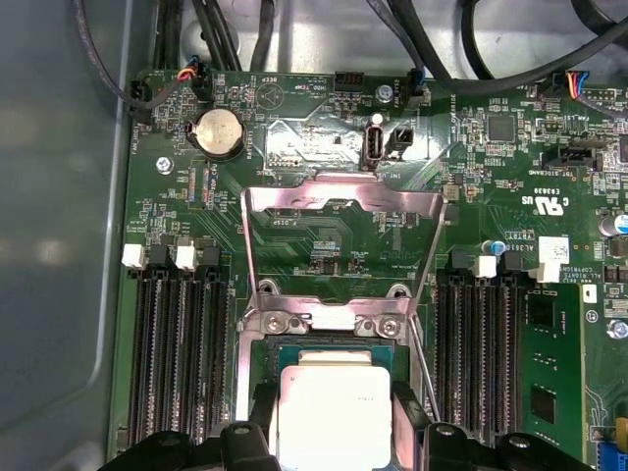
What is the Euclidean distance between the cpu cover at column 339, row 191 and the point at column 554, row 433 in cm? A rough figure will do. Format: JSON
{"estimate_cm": 12}
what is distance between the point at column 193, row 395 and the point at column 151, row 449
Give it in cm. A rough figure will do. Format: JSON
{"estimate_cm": 7}
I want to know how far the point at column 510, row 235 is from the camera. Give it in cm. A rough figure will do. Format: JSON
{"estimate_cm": 17}
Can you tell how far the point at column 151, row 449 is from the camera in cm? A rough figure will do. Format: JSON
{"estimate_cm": 9}
